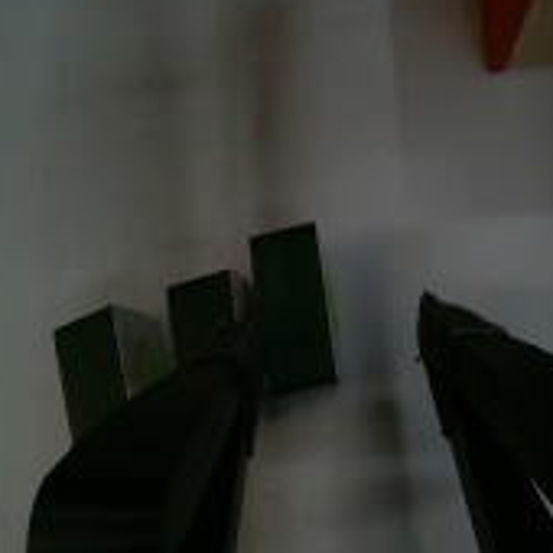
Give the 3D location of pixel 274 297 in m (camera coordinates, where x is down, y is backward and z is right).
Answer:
(0.005, -0.154, 0.000)

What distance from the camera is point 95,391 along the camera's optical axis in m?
0.16

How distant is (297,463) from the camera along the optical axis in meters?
0.18

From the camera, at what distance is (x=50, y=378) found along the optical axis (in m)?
0.20

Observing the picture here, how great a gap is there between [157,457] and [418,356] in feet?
0.39

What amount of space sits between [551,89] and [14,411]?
8.74 inches

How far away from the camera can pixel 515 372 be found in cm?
9.4

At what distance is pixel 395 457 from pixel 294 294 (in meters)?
0.06

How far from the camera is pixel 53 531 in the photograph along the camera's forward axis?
0.239 feet

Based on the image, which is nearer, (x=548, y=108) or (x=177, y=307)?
(x=177, y=307)

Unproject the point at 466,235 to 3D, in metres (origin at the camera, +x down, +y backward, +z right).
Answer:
(-0.011, -0.180, 0.069)

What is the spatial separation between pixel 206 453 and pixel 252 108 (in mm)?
129

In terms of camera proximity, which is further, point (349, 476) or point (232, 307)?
point (349, 476)

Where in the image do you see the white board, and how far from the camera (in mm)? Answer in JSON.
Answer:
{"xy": [291, 148], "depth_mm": 195}

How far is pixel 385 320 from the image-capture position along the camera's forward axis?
0.18 meters

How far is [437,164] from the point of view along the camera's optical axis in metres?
0.18

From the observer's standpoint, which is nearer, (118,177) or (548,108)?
(548,108)

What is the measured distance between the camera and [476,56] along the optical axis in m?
0.19
